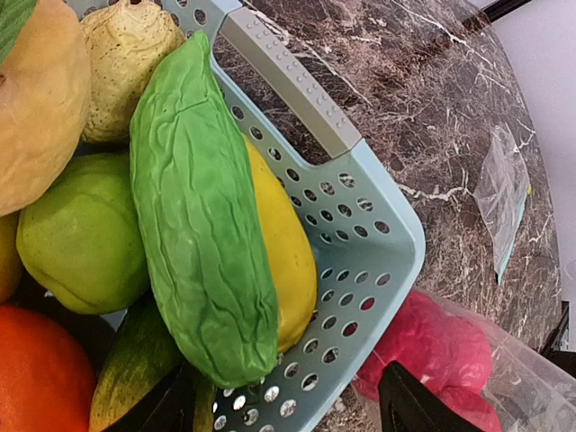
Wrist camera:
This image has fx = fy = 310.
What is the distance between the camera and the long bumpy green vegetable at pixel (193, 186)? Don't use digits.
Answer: Three inches
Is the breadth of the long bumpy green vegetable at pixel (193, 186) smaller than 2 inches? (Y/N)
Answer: Y
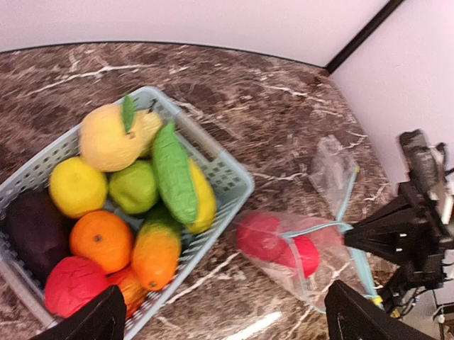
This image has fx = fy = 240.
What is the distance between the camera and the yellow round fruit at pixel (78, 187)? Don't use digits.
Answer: Nine inches
